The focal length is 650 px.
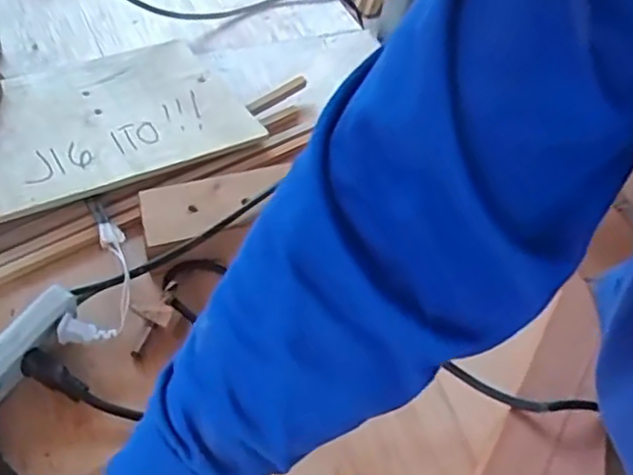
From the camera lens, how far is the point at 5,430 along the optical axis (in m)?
0.43

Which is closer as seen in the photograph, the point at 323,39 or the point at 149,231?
the point at 149,231

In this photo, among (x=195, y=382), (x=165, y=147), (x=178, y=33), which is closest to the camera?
(x=195, y=382)

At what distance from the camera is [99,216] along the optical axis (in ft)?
1.87

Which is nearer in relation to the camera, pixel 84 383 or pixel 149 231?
pixel 84 383

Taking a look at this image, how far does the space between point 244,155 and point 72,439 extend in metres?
0.32

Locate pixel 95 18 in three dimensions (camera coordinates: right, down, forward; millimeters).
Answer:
(-278, -275, 804)

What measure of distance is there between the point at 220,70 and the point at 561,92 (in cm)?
59.8

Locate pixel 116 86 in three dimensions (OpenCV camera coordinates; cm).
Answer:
(-21.6, -16.3, 69.1)

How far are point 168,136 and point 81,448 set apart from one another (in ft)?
1.04

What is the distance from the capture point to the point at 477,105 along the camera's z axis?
0.727 ft

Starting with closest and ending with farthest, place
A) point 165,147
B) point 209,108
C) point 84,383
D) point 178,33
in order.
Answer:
point 84,383 → point 165,147 → point 209,108 → point 178,33

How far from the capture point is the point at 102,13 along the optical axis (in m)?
0.81

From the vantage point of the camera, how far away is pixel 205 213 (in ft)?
1.84

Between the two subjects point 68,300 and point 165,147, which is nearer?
point 68,300

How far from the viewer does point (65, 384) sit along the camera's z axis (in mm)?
453

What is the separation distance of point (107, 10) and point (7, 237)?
0.40m

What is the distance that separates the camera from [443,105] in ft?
0.75

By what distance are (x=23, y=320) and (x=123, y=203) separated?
0.17 meters

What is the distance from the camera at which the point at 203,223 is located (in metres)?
0.55

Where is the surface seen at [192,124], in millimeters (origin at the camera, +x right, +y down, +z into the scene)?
(-127, -115, 660)

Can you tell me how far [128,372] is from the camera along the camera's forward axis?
481mm

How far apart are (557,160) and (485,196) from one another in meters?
0.03
